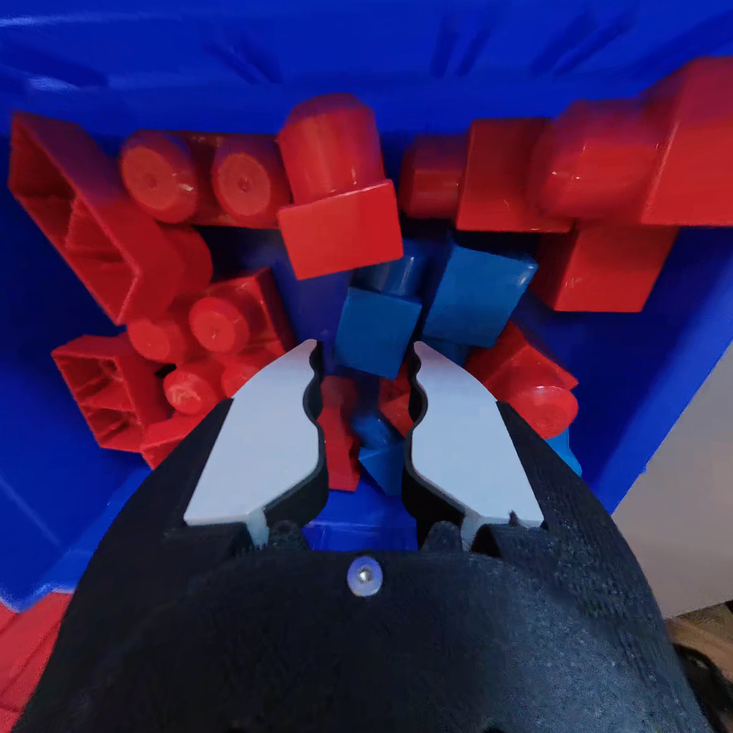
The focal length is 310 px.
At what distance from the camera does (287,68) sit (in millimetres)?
71

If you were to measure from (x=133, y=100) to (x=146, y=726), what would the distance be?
0.453ft

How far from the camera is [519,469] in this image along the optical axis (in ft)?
0.239

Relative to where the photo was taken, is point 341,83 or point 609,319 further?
point 609,319

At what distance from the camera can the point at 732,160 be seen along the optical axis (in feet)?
0.223

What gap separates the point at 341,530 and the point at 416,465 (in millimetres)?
128

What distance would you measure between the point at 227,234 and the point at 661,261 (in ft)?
0.572

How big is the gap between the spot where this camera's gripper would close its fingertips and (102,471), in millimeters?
180

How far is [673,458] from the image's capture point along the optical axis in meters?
0.195

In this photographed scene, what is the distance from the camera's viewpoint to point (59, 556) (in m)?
0.166

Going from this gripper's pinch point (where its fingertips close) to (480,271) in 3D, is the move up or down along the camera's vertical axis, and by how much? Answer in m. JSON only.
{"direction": "up", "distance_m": 0.026}

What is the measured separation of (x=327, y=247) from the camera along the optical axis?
0.274ft

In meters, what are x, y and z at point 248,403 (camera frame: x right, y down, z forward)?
(-0.035, 0.011, 0.092)

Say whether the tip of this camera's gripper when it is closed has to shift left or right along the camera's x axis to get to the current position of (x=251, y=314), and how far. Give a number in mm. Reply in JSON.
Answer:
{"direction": "left", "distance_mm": 52}

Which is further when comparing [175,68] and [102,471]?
[102,471]

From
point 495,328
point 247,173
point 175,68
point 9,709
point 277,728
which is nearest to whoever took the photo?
point 277,728

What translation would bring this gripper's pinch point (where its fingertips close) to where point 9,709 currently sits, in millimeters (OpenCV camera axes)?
(-273, 271, 91)

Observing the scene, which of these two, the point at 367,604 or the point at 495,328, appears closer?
the point at 367,604

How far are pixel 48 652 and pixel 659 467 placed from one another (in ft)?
1.649

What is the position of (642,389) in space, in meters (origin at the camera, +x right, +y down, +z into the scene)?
(0.108, 0.009, 0.120)

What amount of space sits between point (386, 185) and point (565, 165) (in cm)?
4.4

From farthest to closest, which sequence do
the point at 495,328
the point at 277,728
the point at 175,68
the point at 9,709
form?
1. the point at 9,709
2. the point at 495,328
3. the point at 175,68
4. the point at 277,728

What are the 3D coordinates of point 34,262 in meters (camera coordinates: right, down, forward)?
(-0.155, -0.049, 0.144)

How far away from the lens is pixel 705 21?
0.177ft

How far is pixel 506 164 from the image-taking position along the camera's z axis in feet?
0.318

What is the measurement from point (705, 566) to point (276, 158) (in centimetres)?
41.0

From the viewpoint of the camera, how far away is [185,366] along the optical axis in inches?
5.88
